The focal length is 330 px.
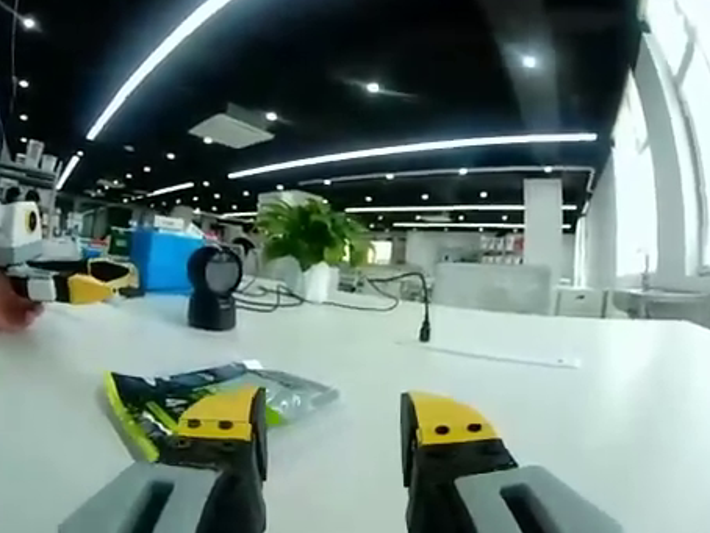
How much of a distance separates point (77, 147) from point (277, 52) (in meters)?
4.65

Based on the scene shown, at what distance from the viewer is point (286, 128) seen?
4.21 meters

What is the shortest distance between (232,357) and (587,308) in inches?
108.49

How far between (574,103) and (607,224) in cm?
184.3

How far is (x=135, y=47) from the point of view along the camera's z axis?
2251mm

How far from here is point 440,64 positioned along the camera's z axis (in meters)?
2.66

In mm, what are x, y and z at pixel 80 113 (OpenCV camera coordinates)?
(-4139, -2180, 3287)

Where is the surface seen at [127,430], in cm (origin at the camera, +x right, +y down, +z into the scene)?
(-13.6, 10.4, 14.9)

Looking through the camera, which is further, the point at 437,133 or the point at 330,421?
the point at 437,133

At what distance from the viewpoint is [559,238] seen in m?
4.63

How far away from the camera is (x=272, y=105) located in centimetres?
364.0

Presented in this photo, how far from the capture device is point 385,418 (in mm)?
257

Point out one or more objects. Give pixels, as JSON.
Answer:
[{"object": "bench", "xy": [641, 411]}]

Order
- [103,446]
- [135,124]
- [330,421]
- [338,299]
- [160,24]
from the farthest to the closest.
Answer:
[135,124]
[160,24]
[338,299]
[330,421]
[103,446]

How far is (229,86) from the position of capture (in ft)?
10.60

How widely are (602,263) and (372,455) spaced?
4975 mm

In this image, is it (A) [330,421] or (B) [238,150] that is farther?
(B) [238,150]

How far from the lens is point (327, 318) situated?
0.71 metres
